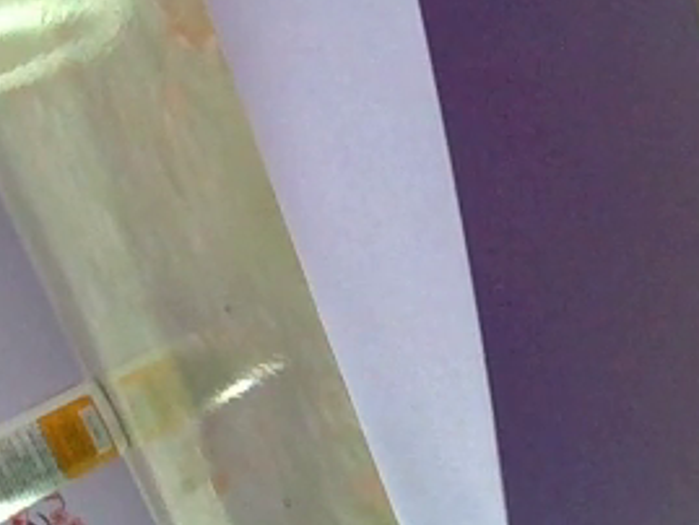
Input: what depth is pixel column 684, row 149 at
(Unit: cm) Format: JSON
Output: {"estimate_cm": 8.0}
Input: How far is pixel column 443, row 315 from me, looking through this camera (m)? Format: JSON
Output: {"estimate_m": 0.136}
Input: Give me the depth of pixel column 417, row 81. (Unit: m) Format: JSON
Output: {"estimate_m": 0.115}
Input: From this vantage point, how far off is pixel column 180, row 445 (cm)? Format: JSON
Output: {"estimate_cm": 42.6}
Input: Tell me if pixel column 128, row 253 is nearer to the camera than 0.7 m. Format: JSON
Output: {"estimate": true}
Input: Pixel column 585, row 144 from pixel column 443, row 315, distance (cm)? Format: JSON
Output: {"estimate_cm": 5.0}
